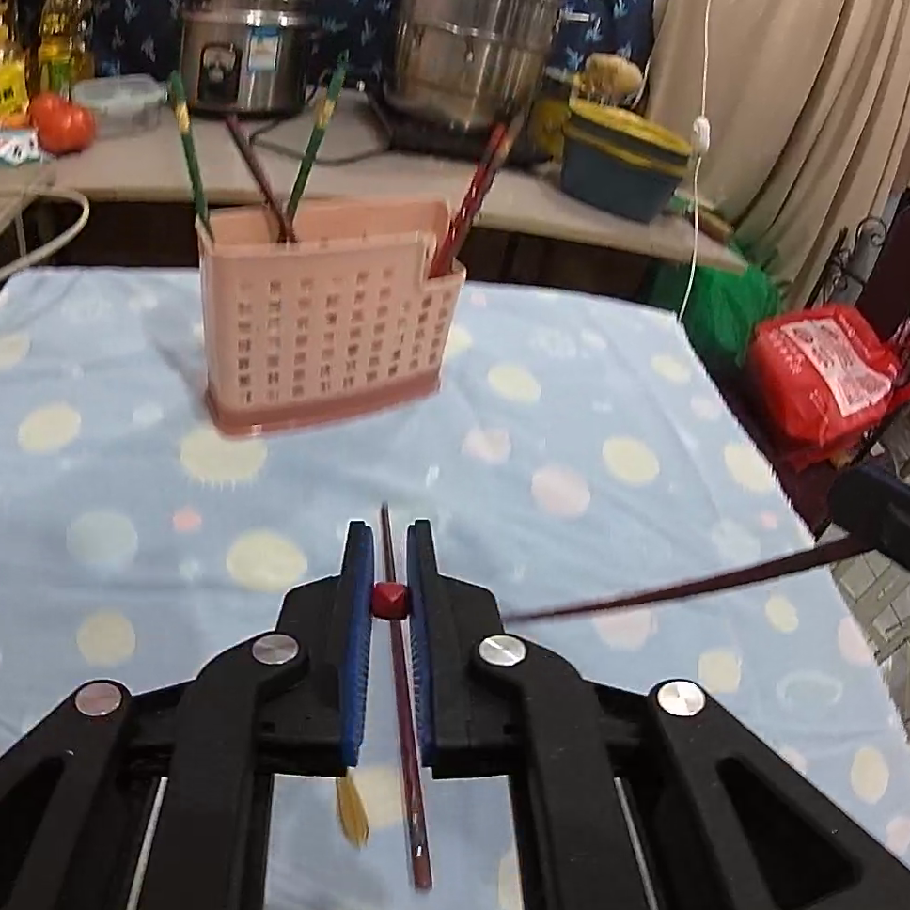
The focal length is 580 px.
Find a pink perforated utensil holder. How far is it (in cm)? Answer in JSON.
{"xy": [326, 327], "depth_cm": 38.1}
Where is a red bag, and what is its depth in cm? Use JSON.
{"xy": [830, 369], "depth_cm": 90.7}
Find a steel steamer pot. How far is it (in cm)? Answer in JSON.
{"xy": [473, 36], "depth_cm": 76.0}
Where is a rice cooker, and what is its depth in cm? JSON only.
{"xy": [246, 45], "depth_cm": 80.6}
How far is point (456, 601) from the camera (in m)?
0.093
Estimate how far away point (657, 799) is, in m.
0.053
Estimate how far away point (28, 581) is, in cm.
28.4
